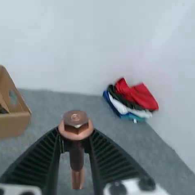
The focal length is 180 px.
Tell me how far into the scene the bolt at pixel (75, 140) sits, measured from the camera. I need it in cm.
The bolt at pixel (75, 140) sits about 11.0 cm away.
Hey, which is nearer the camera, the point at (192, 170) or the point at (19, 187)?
The point at (19, 187), by the look of it.
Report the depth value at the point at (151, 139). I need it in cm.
68.5 cm, roughly.
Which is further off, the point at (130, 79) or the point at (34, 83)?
That's the point at (130, 79).
